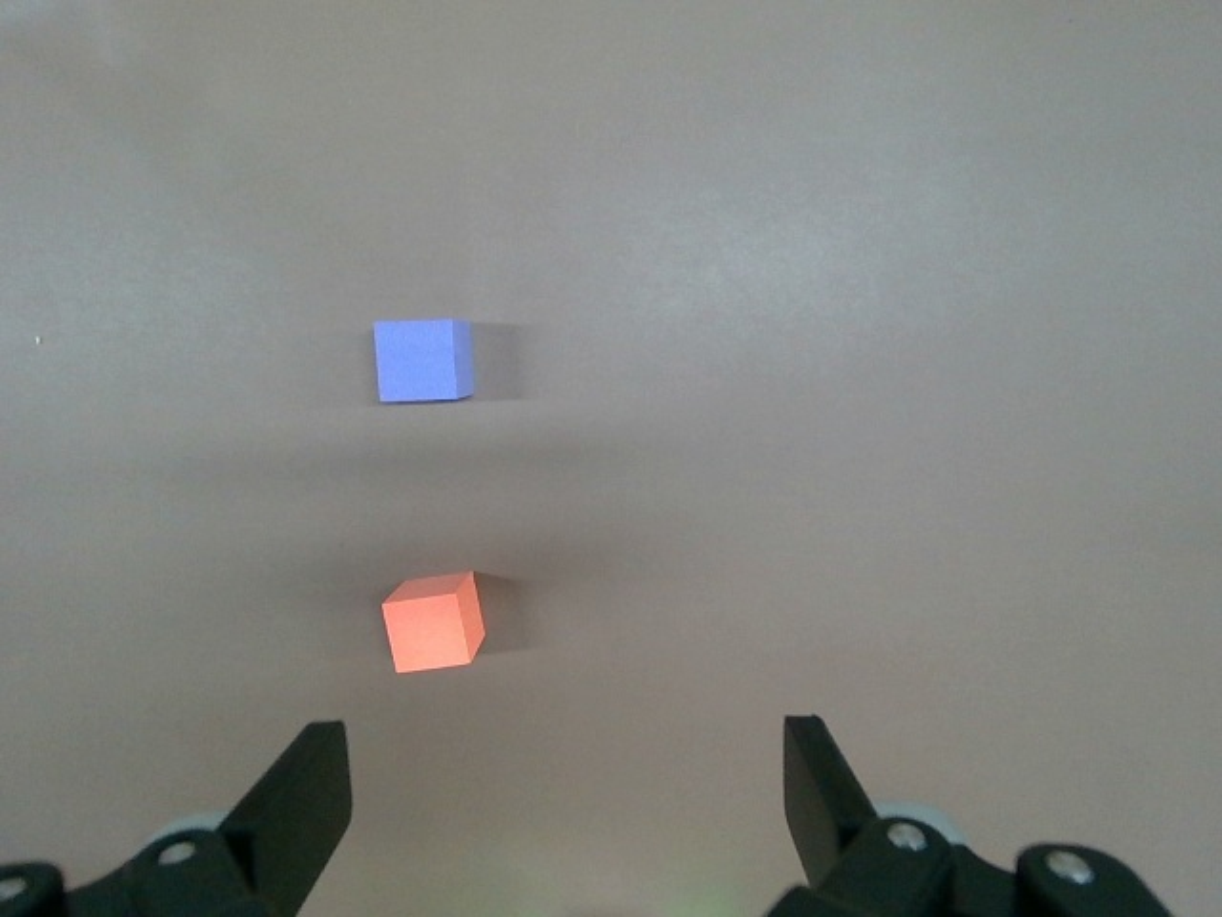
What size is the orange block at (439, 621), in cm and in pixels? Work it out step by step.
True span ~ 7.6 cm
Endpoints: (388, 630), (480, 615)
Apparent span = sqrt((480 - 388)**2 + (630 - 615)**2) = 93 px
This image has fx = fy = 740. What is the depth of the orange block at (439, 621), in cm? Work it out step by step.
Distance = focal length * true span / apparent span = 740 * 7.6 / 93 = 60.5 cm
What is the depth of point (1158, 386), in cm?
60.0
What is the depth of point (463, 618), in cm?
59.9
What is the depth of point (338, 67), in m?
0.582
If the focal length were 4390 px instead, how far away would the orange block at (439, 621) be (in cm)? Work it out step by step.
Distance = focal length * true span / apparent span = 4390 * 7.6 / 93 = 358.8 cm
